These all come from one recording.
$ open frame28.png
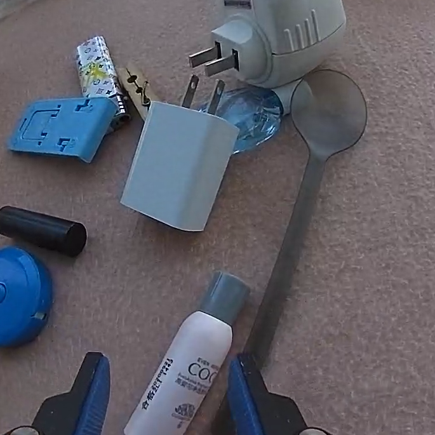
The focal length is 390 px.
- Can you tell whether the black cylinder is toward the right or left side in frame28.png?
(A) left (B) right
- A
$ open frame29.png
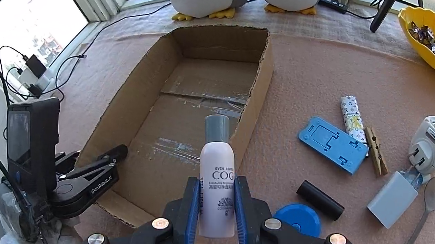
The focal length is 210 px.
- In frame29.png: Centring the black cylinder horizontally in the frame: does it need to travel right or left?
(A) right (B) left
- B
